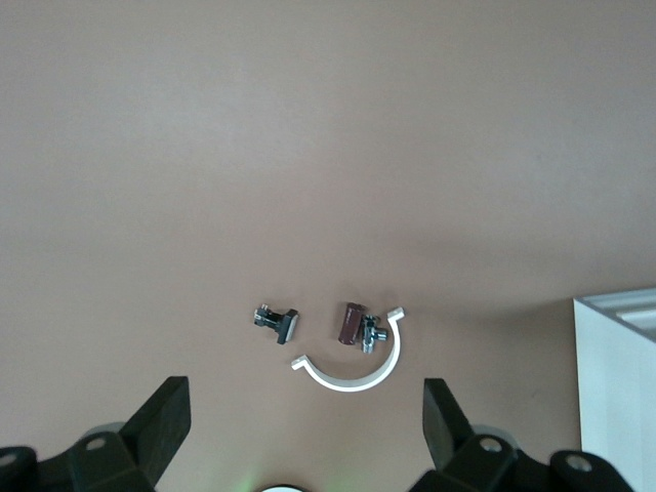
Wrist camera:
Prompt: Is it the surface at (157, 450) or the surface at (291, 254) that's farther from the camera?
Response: The surface at (291, 254)

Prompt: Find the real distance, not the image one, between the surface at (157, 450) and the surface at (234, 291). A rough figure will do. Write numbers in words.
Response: Twenty-one inches

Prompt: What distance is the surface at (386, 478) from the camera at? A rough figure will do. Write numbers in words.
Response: Twenty-seven inches

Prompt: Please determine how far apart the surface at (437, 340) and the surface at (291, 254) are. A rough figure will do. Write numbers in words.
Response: Eleven inches

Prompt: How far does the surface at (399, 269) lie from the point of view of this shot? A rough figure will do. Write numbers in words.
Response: Twenty-five inches

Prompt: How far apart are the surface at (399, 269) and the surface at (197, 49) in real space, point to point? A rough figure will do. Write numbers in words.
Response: Seventeen inches

